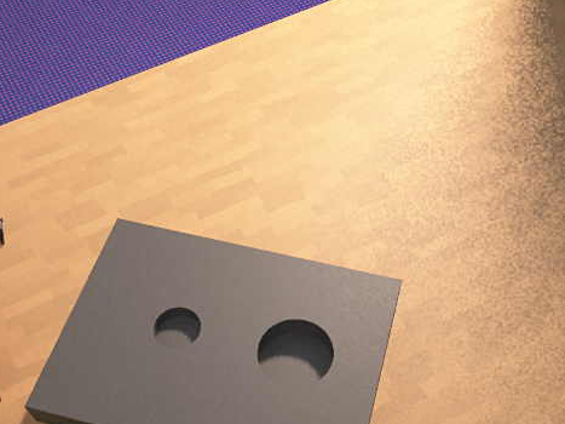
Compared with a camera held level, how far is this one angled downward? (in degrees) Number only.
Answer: 52
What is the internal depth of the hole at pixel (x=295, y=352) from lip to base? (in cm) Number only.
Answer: 1.8
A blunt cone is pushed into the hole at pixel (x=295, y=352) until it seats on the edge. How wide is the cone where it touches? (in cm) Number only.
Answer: 5.1
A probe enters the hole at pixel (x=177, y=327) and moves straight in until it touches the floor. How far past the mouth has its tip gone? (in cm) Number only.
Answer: 1.1
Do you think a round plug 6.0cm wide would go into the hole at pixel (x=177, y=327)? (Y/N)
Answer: N
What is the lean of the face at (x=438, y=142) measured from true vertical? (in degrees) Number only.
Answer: 90
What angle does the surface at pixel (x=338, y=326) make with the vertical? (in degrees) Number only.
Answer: 90
